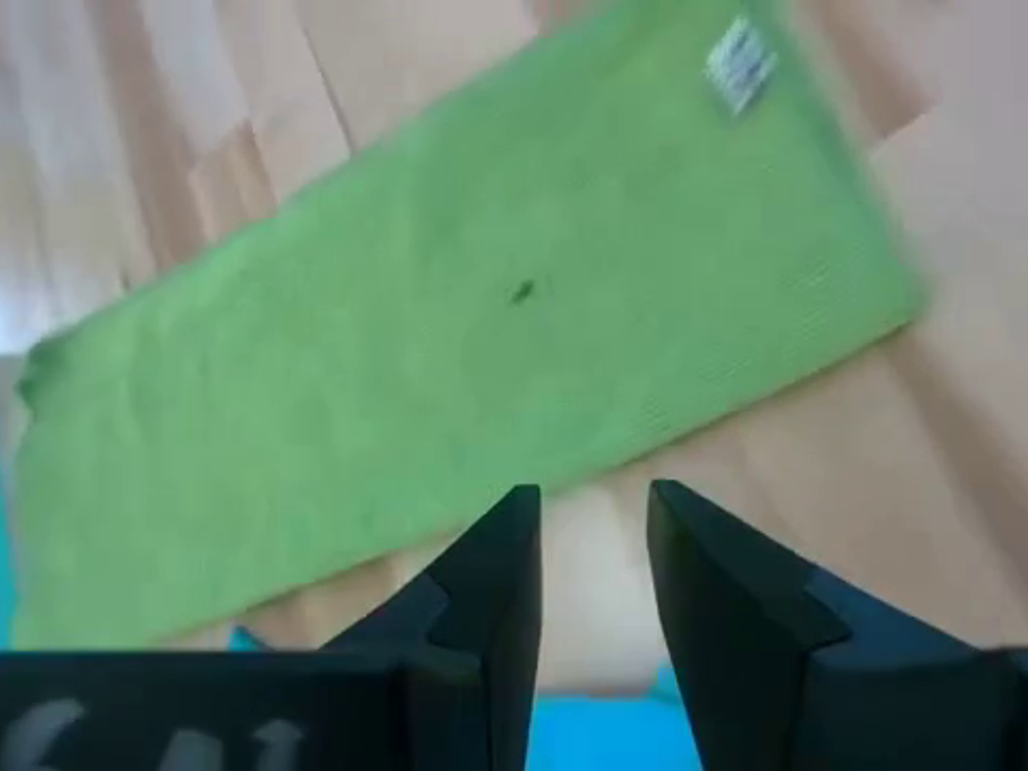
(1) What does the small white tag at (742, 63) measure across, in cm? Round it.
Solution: 2 centimetres, roughly.
